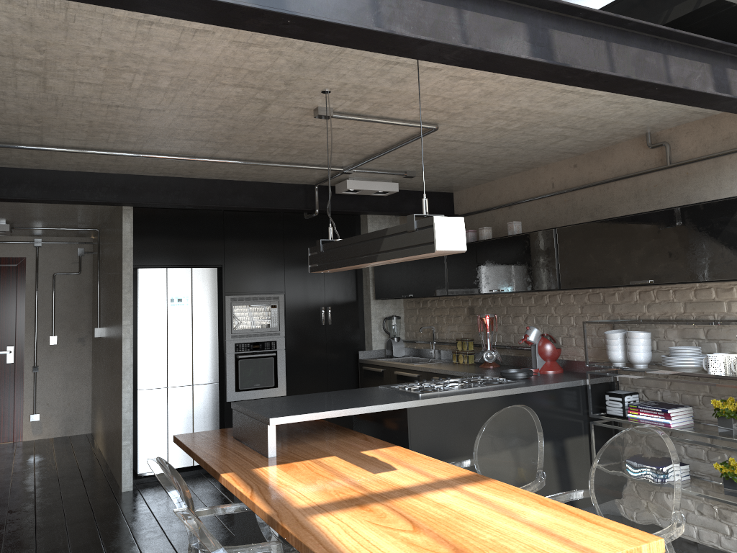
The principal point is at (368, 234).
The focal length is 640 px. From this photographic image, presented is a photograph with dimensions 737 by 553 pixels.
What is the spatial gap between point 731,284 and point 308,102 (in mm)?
2555

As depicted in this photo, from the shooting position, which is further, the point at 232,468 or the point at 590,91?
the point at 590,91

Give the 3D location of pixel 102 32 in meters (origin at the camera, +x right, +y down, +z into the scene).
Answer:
(-0.96, -0.73, 2.30)

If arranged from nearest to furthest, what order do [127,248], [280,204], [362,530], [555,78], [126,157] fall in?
[362,530] → [555,78] → [126,157] → [280,204] → [127,248]

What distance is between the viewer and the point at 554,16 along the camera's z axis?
90.5 inches

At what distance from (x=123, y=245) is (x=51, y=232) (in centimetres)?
277

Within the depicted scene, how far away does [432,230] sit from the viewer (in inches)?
81.9

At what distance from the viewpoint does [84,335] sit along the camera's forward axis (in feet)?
26.6

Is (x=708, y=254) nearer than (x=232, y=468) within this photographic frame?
No

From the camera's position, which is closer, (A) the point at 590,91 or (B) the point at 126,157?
(A) the point at 590,91

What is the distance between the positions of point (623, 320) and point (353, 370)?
10.1ft

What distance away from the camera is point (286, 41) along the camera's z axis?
95.9 inches

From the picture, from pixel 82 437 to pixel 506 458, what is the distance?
643cm

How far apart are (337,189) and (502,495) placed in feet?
10.4

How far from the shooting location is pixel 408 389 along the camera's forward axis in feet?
13.1

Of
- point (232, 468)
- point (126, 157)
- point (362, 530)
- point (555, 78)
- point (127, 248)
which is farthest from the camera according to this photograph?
point (127, 248)

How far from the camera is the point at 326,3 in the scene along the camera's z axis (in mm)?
1862

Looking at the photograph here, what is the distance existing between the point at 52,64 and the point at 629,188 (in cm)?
344

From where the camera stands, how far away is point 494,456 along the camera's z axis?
10.1 ft

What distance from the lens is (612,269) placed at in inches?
151

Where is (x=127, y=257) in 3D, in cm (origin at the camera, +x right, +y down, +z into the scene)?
(-209, 19, 552)

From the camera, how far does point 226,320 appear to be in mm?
5988

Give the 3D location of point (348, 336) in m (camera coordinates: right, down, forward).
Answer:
(-0.20, 1.05, 6.56)
